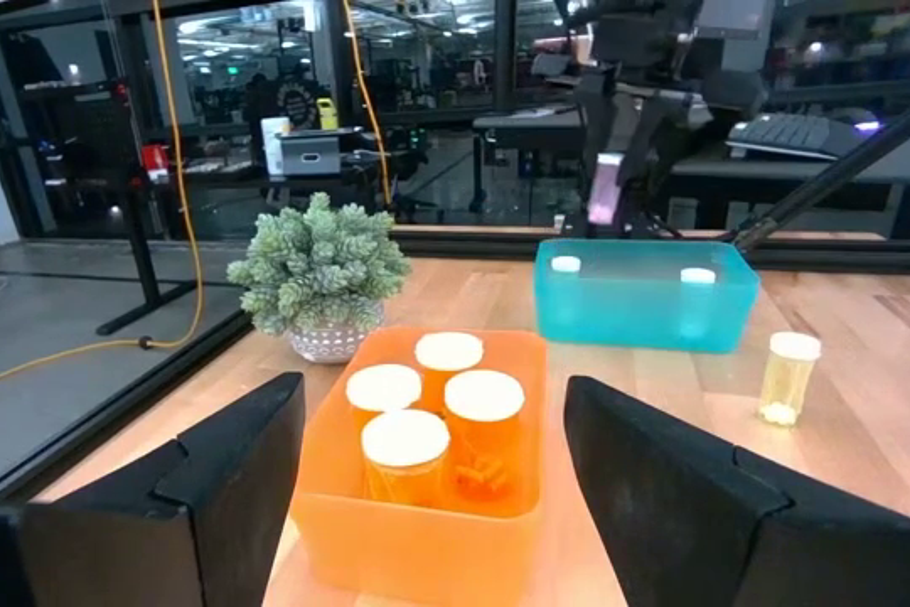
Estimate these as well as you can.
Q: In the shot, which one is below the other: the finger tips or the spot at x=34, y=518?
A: The spot at x=34, y=518.
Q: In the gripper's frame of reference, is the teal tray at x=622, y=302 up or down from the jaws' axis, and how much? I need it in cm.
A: Down 10.5 centimetres.
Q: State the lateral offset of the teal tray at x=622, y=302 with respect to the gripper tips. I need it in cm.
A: Right 19.7 centimetres.
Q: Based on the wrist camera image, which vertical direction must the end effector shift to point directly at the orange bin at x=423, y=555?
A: Down.
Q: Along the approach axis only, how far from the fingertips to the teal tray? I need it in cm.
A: Approx. 36.2 centimetres.
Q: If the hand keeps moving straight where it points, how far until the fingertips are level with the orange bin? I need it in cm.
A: Approx. 10.1 centimetres.
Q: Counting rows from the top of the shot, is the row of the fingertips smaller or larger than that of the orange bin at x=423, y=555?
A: Smaller.
